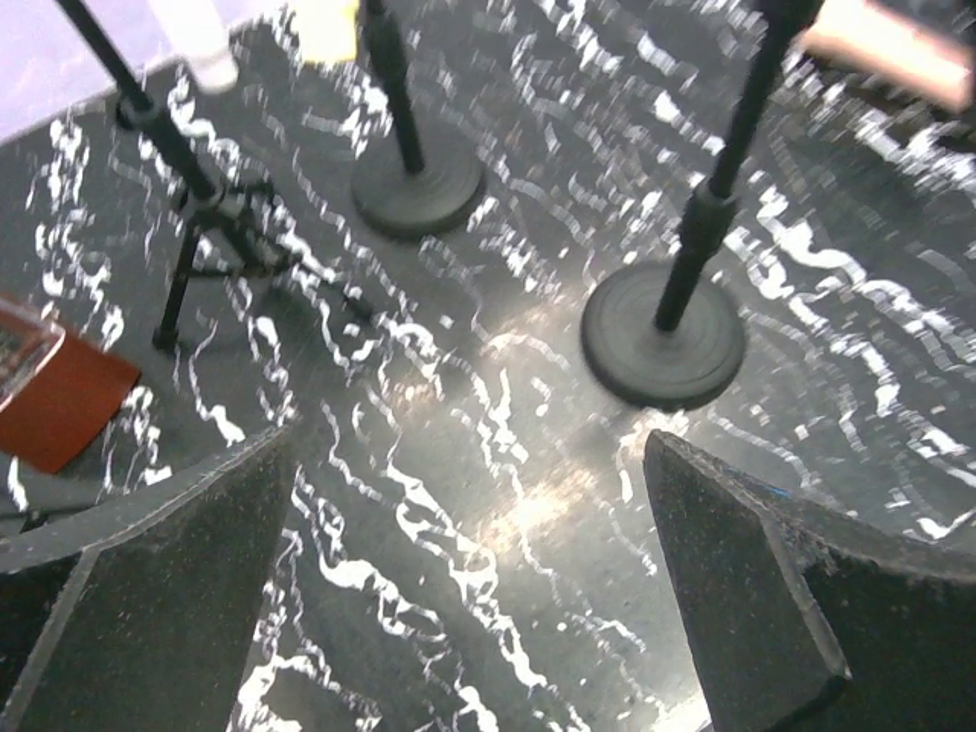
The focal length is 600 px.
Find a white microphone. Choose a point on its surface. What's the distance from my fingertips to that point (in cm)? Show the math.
Where the fingertips would meet: at (469, 444), depth ≈ 14.9 cm
White microphone: at (191, 23), depth ≈ 32.9 cm
Forward = object depth - fingertip depth = 32.9 - 14.9 = 18.0 cm
Right of the fingertips ≈ -15.7 cm
Down from the fingertips ≈ -21.2 cm
Straight-line distance = sqrt(forward^2 + right^2 + down^2) = sqrt(18.0^2 + (-15.7)^2 + (-21.2)^2) = 31.9 cm
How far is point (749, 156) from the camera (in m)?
0.466
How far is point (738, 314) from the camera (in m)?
0.405
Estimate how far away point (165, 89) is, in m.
0.564
